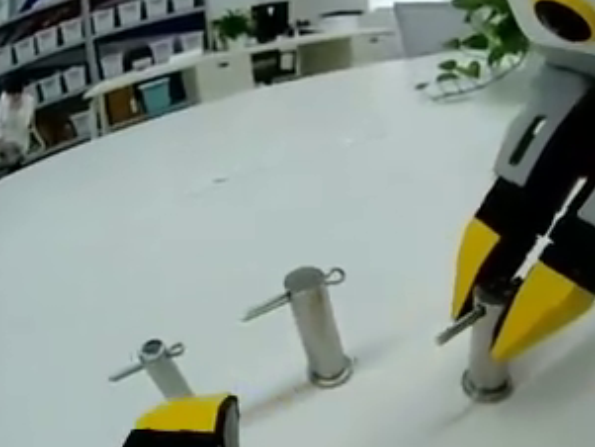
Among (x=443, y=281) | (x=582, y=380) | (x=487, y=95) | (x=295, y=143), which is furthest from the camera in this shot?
(x=487, y=95)

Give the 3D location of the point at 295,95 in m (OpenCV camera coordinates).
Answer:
(-0.013, -0.284, 0.917)

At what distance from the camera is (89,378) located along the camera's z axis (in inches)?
9.75

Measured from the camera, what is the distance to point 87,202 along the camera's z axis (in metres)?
0.551

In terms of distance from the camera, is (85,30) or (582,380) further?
(85,30)

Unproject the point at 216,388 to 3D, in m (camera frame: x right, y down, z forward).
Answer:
(-0.051, 0.093, 0.227)

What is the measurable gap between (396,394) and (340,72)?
110.0cm

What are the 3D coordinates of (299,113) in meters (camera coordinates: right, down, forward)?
(-0.001, -0.200, 0.756)

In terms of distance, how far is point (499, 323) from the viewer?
15.4cm

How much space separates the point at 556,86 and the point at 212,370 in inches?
9.45

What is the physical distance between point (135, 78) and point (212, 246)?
10.491 ft

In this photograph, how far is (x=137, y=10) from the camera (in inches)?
172.32

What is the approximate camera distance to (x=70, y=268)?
0.389 m

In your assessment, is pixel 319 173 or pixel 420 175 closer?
pixel 420 175

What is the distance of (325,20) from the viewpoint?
355.5 centimetres

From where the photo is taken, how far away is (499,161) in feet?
0.565

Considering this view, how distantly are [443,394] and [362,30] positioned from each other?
11.183ft

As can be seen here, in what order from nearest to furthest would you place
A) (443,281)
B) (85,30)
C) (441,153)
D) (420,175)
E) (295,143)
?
1. (443,281)
2. (420,175)
3. (441,153)
4. (295,143)
5. (85,30)

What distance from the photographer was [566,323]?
0.136 meters

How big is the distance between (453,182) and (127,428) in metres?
0.359

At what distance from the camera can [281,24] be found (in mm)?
3578

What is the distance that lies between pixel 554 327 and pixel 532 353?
71 mm

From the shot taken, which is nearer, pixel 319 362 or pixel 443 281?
pixel 319 362
